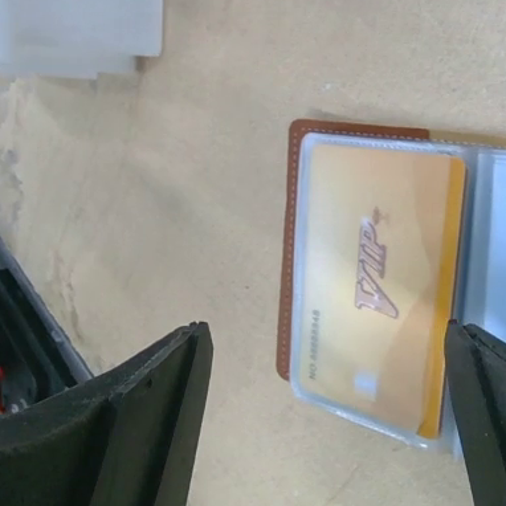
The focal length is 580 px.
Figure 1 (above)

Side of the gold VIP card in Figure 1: right.
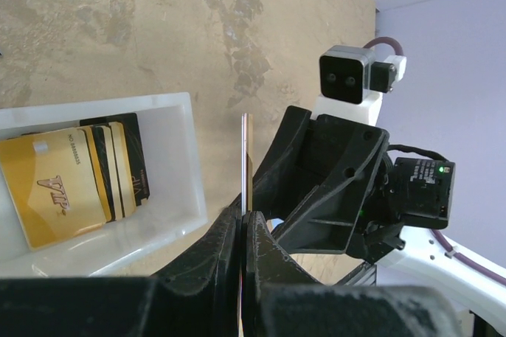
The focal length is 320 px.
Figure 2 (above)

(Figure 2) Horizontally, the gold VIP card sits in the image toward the left.
